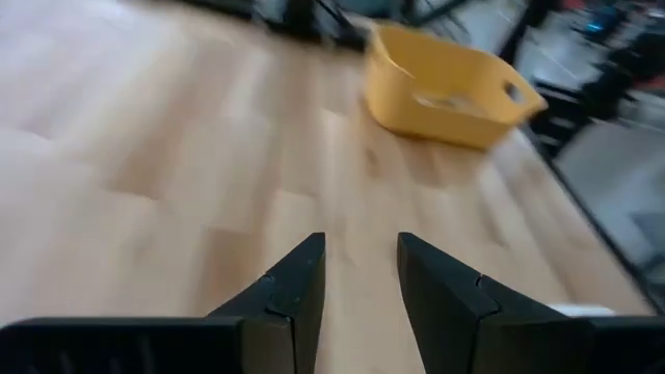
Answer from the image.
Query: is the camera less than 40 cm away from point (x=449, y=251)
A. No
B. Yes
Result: B
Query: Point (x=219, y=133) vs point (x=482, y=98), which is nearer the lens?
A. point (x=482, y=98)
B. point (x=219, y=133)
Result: B
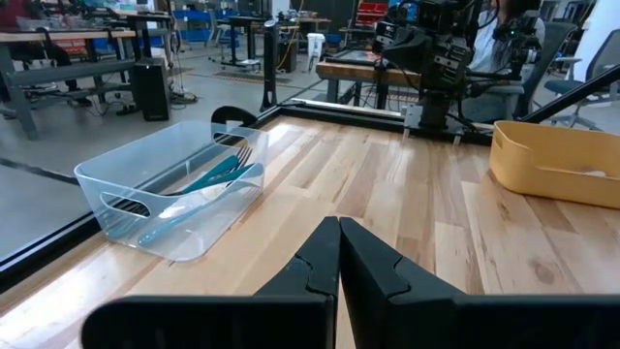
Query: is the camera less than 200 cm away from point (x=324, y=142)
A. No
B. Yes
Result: B
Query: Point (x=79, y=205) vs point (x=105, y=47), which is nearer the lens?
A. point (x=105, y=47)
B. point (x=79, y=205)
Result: B
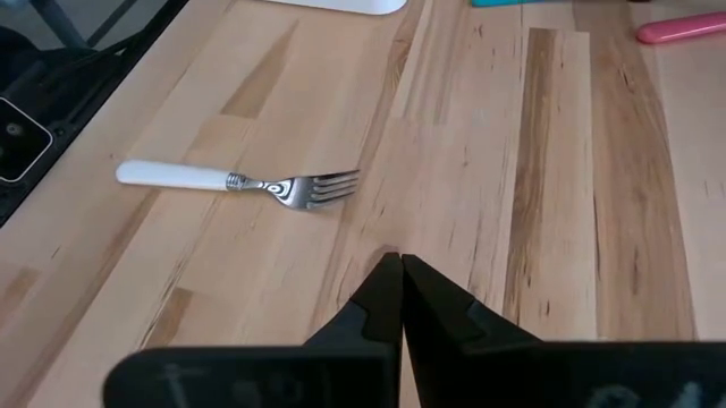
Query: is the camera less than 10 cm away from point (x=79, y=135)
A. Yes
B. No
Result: B
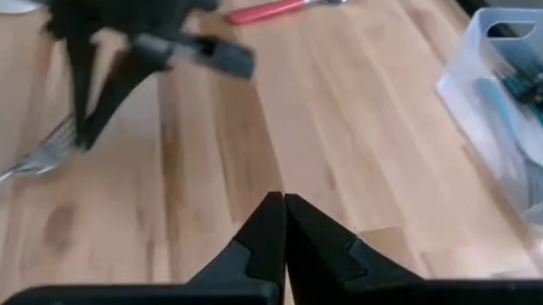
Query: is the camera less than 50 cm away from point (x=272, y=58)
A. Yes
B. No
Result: A
